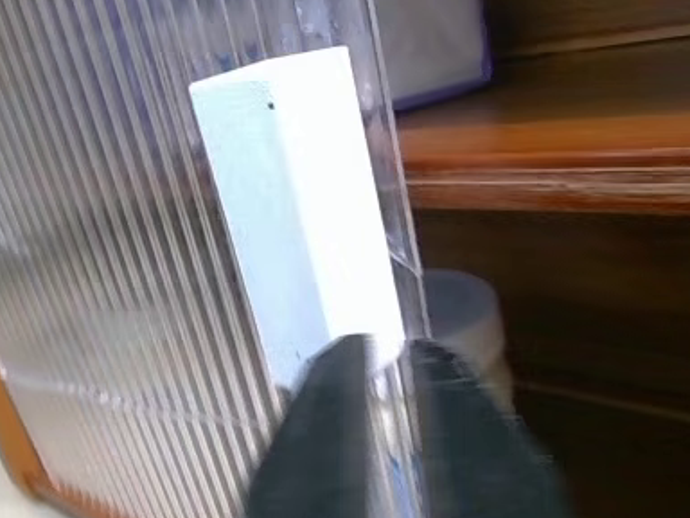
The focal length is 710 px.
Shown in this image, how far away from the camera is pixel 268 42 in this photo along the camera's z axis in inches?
5.03

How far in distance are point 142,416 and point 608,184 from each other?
15.2 centimetres

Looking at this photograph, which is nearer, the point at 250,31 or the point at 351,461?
the point at 351,461

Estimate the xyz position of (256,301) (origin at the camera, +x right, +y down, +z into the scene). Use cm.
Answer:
(-1.6, 0.8, 12.8)

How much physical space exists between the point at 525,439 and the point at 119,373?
0.517 ft

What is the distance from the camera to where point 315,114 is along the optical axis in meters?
0.111

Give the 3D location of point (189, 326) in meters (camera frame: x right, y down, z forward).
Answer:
(-0.041, 0.018, 0.183)

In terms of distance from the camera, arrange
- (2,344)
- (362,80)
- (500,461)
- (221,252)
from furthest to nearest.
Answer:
(2,344) > (221,252) > (362,80) > (500,461)

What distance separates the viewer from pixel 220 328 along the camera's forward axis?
17.4 cm

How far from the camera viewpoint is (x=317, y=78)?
111 mm

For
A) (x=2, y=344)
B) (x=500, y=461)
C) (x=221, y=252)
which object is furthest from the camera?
(x=2, y=344)

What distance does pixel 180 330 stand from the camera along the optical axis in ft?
0.609

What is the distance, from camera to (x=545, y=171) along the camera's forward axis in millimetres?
146

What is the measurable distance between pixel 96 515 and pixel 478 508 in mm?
242

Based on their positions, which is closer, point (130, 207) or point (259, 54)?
point (259, 54)

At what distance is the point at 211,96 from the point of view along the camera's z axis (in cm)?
11.7

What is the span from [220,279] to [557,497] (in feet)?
0.347

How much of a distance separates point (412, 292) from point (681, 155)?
0.055 meters

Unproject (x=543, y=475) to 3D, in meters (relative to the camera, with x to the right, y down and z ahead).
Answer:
(0.023, 0.026, 0.083)

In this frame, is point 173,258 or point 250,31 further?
point 173,258

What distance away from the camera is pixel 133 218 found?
180 mm

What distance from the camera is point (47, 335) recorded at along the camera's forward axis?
23.6 centimetres

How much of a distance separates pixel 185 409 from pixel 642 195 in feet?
0.430
